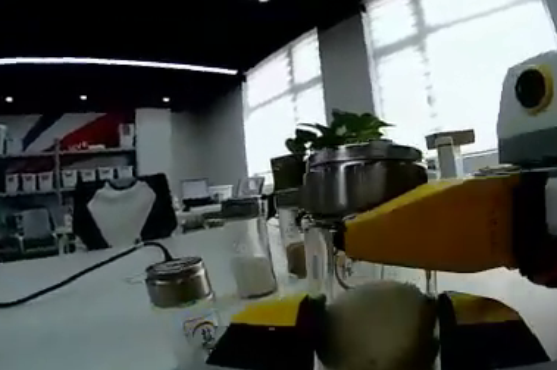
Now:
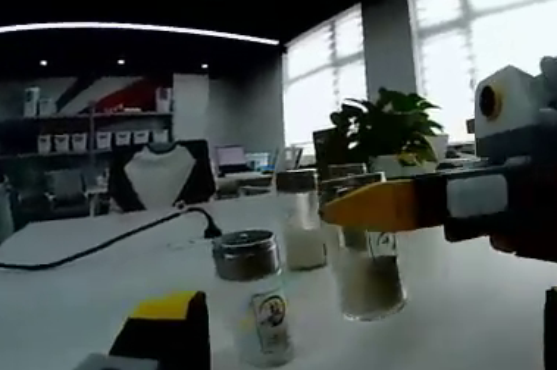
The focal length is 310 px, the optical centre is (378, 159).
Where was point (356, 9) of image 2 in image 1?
[312, 34]
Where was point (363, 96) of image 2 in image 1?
[320, 120]
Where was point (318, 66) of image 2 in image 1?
[277, 94]
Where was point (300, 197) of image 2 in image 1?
[251, 225]
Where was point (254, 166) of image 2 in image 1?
[219, 199]
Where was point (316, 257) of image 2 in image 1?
[266, 284]
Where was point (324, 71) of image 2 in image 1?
[283, 98]
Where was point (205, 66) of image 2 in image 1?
[166, 100]
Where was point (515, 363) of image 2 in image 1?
out of view
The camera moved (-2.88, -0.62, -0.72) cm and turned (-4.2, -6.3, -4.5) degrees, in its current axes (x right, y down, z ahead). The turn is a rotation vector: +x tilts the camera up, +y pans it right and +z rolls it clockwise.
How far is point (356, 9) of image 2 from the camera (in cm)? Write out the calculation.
Same point in image 1: (312, 34)
Lens distortion: too large to triangulate
Depth ≈ 335.5 cm
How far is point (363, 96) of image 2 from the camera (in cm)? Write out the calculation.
Same point in image 1: (320, 120)
Lens distortion: small
With the camera's turn undone = (320, 120) rotated by (4.2, 6.3, 4.5) degrees = (358, 94)
Shift in x = 358 - 363 = -5 px, too small to triangulate
Depth ≈ 338.2 cm
